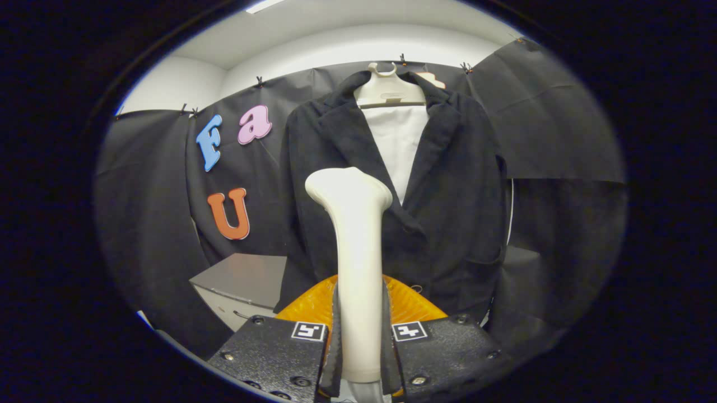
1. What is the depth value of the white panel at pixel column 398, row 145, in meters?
It's 0.280 meters away.
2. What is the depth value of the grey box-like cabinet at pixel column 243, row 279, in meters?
It's 0.411 meters away.
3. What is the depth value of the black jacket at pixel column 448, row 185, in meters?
It's 0.268 meters away.
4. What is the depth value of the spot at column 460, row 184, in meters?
It's 0.265 meters away.
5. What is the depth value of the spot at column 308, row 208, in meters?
It's 0.286 meters away.
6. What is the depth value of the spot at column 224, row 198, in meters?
It's 0.739 meters away.
